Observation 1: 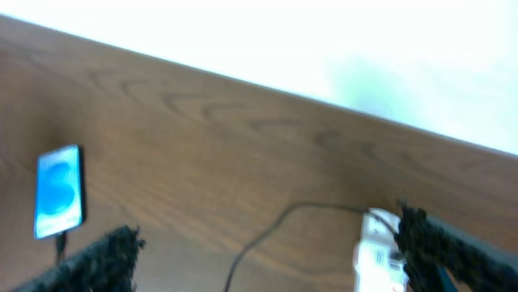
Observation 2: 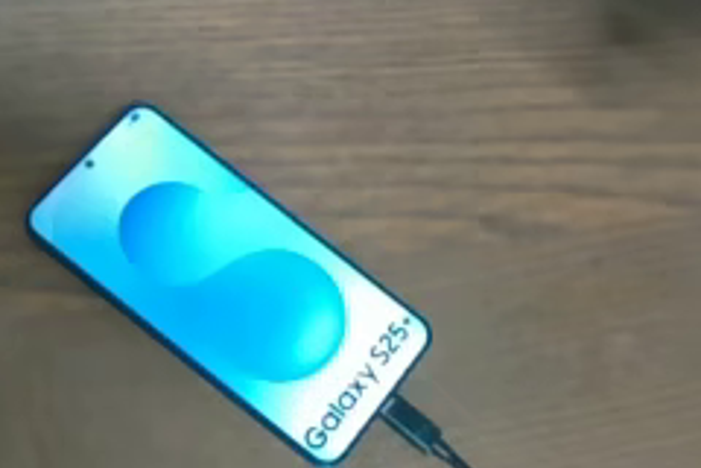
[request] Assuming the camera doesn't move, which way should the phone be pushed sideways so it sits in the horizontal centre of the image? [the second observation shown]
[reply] Right
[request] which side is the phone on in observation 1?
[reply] Left
